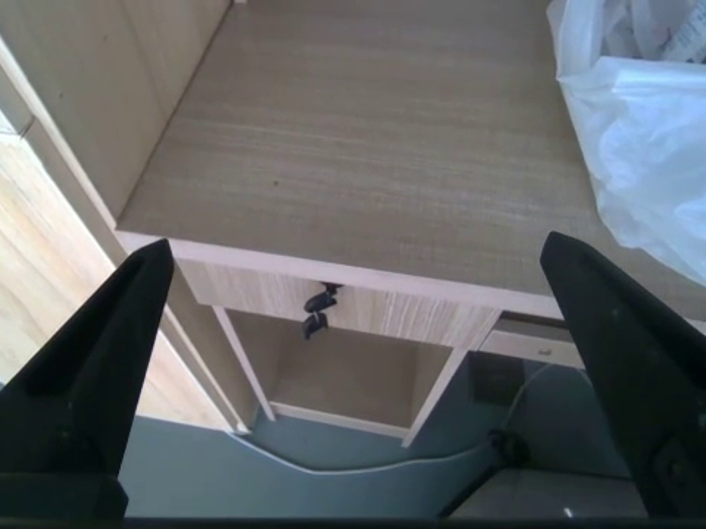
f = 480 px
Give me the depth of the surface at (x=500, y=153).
405 mm
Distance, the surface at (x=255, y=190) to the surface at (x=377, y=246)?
107 mm
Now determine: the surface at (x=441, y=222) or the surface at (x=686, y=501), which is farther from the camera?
the surface at (x=441, y=222)
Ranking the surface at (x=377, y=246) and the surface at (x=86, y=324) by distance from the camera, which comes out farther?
the surface at (x=377, y=246)
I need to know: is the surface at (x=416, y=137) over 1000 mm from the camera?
no
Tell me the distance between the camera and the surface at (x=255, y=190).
374 mm
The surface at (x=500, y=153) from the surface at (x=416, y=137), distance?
69 mm
